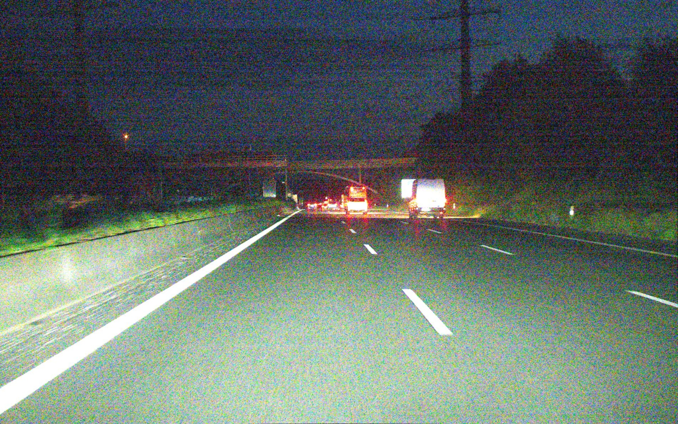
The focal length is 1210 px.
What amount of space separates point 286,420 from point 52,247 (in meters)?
7.72

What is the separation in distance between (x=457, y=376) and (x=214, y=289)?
1001cm

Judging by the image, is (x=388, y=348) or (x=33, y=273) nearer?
(x=388, y=348)

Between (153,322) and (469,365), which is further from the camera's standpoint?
(153,322)

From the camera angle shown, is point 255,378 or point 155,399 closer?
point 155,399

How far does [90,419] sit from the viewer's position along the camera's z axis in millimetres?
8463

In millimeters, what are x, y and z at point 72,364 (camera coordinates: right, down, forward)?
(-2426, 1431, 11123)

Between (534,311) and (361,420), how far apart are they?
8191mm

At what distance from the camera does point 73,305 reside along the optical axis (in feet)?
52.5

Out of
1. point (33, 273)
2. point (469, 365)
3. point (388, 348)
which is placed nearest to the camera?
point (469, 365)

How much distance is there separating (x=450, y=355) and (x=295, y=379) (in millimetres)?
2009

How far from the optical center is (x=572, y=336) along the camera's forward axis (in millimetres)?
13366

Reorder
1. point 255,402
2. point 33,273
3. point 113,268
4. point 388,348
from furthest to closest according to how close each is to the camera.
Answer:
point 113,268, point 33,273, point 388,348, point 255,402

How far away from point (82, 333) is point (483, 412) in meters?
6.43

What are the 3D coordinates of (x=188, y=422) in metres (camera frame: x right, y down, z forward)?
(-1.01, 1.45, 8.24)

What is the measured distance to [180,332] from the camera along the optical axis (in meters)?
13.7

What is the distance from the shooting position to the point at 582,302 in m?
17.5

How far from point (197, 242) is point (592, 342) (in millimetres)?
19874

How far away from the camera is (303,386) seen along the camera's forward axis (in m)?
9.89

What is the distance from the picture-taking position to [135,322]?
14.7 meters

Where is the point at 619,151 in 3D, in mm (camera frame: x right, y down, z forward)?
(16510, -3247, 70758)

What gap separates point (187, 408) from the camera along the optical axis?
8.90 metres

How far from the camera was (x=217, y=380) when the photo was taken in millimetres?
10138
